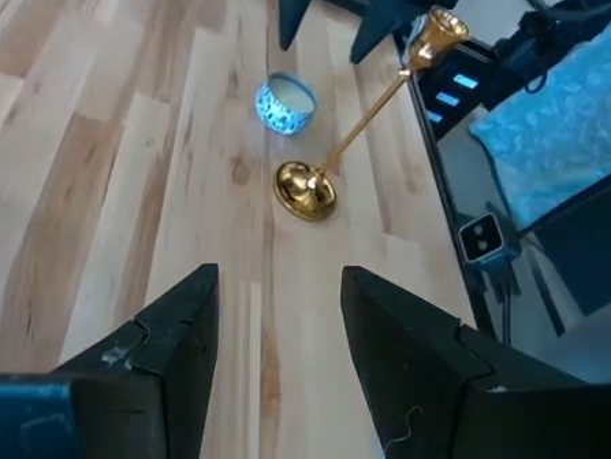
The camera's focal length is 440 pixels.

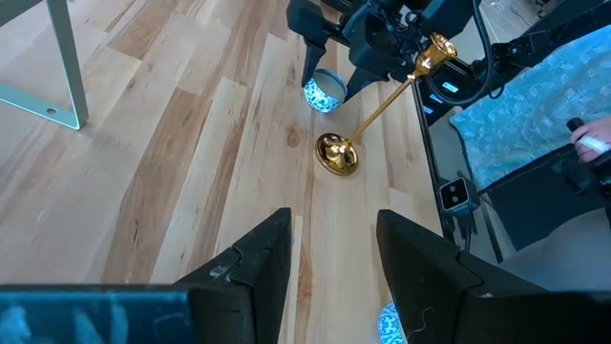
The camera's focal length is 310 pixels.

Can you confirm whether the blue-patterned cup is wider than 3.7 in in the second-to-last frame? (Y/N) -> N
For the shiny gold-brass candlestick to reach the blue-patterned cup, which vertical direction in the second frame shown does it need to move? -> up
